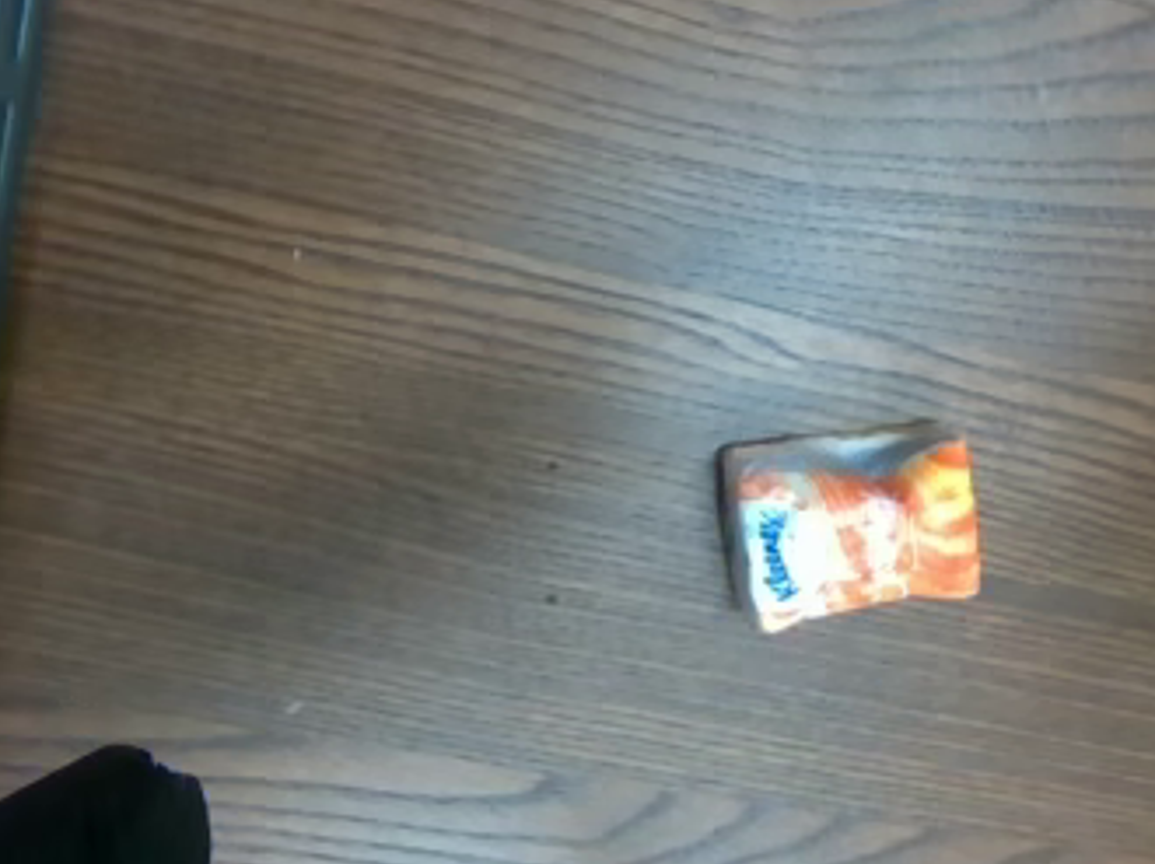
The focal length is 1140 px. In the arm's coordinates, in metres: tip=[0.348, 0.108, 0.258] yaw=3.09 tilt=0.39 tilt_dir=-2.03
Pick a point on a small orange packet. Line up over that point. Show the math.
Small orange packet: pixel (848, 505)
Where the gripper would land: (584, 438)
Error right in the image ≈ 0.078 m
Error up in the image ≈ -0.017 m
Image right, in the arm's axes = (cos(yaw), sin(yaw)) = (cos(3.09), sin(3.09)) = (-0.999, 0.052)
Image up, in the arm's axes = (-sin(yaw), cos(yaw)) = (-0.052, -0.999)
Move = error right * image right + error up * image up = 0.078 * (-0.999, 0.052) + (-0.017) * (-0.052, -0.999) = (-0.077, 0.021) m
Target = tip + move = (0.348, 0.108) + (-0.077, 0.021) = (0.271, 0.129) m
Length of the move = sqrt((-0.077)^2 + 0.021^2) = 0.080 m
Lined up already (within 0.02 m)? 0.080 >= 0.02, so no
